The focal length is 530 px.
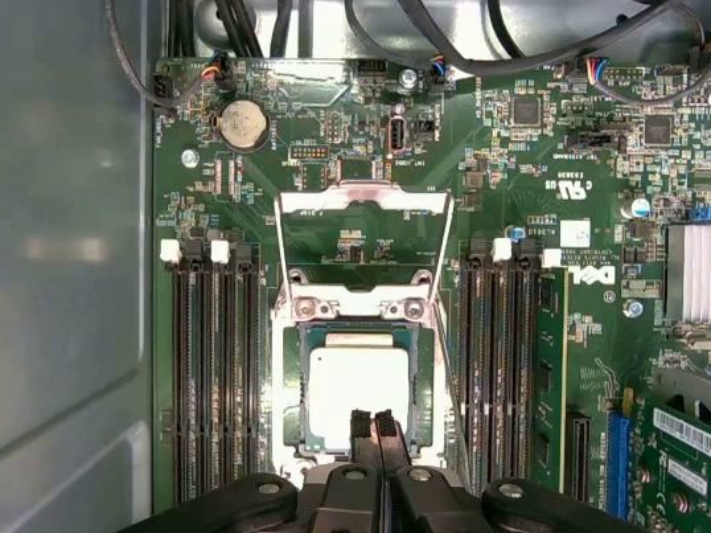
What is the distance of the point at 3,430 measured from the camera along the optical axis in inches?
5.26

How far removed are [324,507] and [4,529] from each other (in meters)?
0.10

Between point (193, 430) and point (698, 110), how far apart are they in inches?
10.50

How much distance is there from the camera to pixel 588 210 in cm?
23.4

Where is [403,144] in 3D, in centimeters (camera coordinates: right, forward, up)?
(2.0, 21.7, 5.1)

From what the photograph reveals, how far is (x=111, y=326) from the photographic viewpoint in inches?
7.76

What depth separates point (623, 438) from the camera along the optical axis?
22.8 cm

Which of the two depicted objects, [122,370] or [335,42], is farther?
[335,42]

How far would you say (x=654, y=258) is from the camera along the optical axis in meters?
0.23

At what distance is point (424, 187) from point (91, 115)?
0.13 m

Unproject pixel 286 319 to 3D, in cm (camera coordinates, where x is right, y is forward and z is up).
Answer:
(-3.1, 23.1, -2.3)

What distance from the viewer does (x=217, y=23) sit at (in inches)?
9.50

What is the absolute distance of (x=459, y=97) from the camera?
23.1cm

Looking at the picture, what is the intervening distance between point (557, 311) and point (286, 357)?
11.5cm

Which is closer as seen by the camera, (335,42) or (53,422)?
(53,422)

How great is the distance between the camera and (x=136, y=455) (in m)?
0.23
